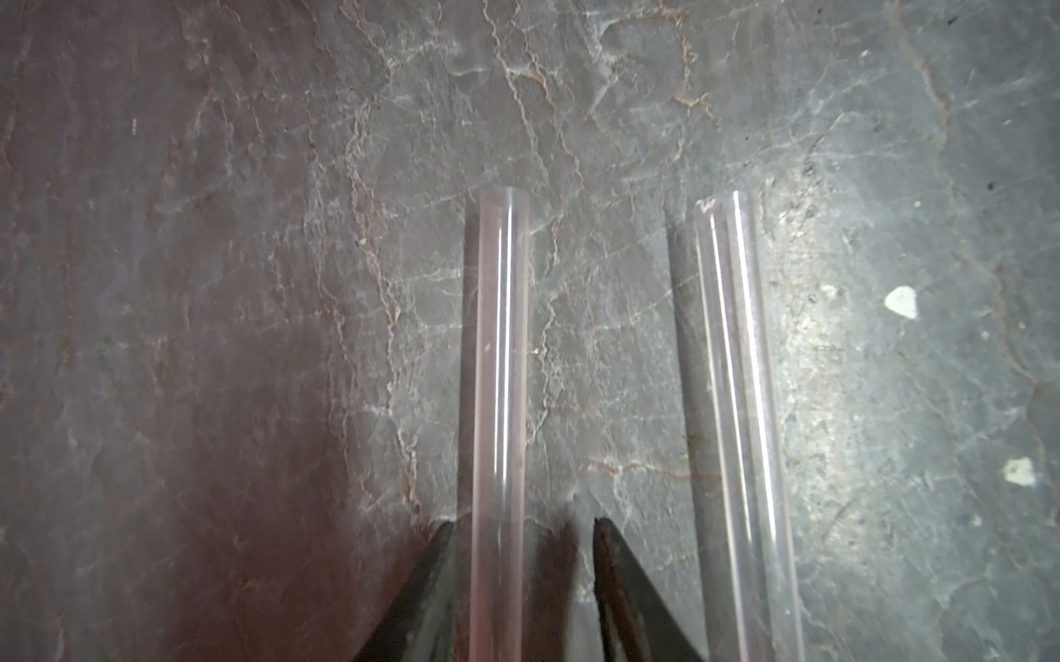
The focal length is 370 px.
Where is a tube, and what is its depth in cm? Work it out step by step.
Pixel: (494, 642)
Edge pixels: (475, 424), (526, 425)
Size in pixels = sqrt((526 - 475)**2 + (425 - 424)**2) = 51 px
True size ~ 1.6 cm
Depth = focal length * true size / size in pixels = 370 * 1.6 / 51 = 11.6 cm
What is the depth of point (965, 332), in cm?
10.2
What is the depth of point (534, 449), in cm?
11.2
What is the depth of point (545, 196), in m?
0.12
